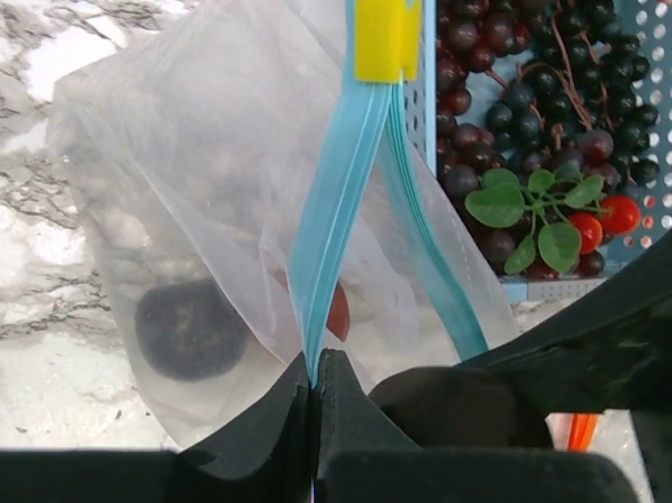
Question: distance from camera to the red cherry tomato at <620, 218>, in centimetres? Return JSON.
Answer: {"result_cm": 31.5}

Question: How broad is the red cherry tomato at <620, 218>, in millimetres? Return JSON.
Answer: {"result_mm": 23}

